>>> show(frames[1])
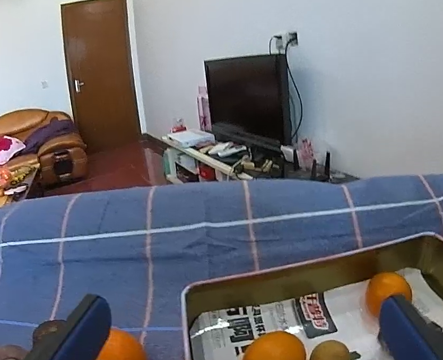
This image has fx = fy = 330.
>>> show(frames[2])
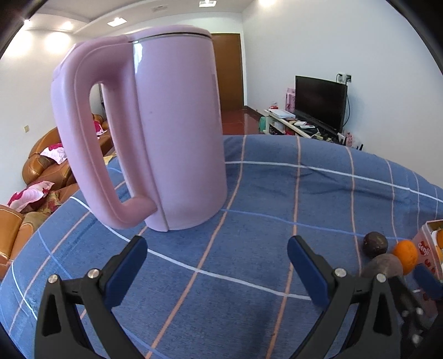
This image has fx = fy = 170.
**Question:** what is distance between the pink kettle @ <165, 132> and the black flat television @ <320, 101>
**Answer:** 1.71 m

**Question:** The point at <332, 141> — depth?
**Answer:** 1.11 m

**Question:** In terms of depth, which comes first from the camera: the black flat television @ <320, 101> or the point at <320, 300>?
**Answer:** the point at <320, 300>

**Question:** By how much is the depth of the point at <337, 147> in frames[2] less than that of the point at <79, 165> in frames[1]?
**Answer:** 2.82 m

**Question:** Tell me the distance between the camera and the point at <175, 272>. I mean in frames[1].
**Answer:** 0.26 m

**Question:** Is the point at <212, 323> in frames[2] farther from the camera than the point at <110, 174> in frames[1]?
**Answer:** no

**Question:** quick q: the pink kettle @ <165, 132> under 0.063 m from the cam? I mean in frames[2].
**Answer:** no

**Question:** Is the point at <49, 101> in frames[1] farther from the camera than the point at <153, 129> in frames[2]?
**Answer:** yes

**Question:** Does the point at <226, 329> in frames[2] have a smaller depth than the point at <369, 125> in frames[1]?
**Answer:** yes

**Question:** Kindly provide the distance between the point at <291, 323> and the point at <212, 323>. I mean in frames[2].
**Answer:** 0.07 m

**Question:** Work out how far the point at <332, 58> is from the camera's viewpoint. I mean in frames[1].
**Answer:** 1.31 m

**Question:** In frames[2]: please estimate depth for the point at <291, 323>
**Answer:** 0.10 m

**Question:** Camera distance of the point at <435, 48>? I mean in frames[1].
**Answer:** 0.87 m

